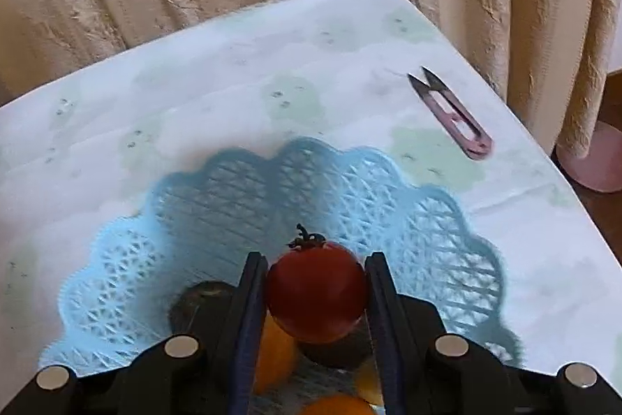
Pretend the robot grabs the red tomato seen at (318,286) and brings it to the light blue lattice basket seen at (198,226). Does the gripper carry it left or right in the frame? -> left
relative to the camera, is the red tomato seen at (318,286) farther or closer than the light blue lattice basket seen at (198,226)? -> closer
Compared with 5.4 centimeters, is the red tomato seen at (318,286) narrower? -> yes
